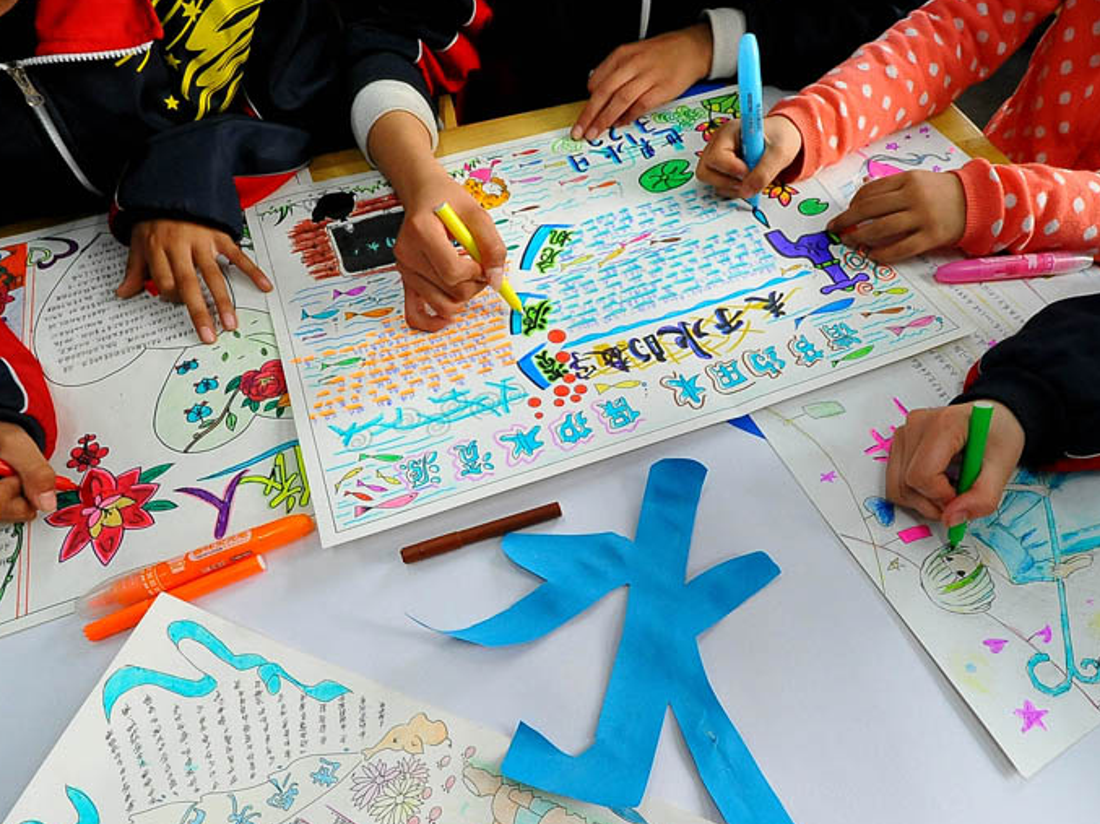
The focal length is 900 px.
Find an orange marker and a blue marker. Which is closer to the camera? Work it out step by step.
Orange marker: at (190, 566), depth ≈ 53.1 cm
Blue marker: at (751, 109), depth ≈ 67.9 cm
Compare the depths: 53.1 < 67.9
Closer to the camera: orange marker
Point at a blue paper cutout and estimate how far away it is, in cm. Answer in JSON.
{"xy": [647, 663], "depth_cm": 50.4}
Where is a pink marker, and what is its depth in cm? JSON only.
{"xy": [1011, 267], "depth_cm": 67.3}
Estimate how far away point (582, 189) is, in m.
0.733
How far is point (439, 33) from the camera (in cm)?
82.3
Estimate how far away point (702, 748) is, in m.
0.478
